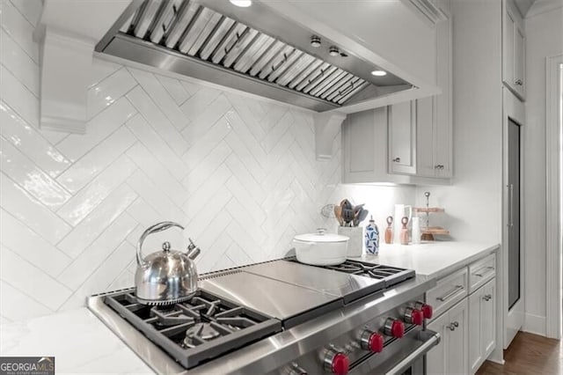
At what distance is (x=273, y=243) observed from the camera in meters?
1.81

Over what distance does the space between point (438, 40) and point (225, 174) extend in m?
1.99

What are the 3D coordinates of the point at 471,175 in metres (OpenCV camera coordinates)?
(1.50, -0.09, 2.79)

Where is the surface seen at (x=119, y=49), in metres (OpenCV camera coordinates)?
(-0.53, -0.45, 1.15)

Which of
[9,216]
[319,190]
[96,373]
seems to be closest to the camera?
[96,373]

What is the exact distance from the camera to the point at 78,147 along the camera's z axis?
1.16 meters

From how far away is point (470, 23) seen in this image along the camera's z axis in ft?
9.14

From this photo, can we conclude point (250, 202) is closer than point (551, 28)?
Yes

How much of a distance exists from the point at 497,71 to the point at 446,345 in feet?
6.69

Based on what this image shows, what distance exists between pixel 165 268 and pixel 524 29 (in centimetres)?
366

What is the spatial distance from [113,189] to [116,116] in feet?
0.85

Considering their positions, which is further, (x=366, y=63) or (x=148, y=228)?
(x=366, y=63)

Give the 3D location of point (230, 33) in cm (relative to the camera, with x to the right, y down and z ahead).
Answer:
(-18, -54, 124)

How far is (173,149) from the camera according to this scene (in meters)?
1.41

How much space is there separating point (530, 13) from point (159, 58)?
340 cm

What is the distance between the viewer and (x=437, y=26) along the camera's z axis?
2.54 m

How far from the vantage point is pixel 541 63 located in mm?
3059

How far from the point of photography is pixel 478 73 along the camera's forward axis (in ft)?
9.04

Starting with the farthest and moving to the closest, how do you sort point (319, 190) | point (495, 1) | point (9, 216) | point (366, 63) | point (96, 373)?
point (495, 1) → point (319, 190) → point (366, 63) → point (9, 216) → point (96, 373)

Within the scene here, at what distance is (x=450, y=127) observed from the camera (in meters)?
2.81

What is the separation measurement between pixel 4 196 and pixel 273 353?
878 millimetres

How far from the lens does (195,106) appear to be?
148 centimetres

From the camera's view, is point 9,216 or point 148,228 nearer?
point 9,216
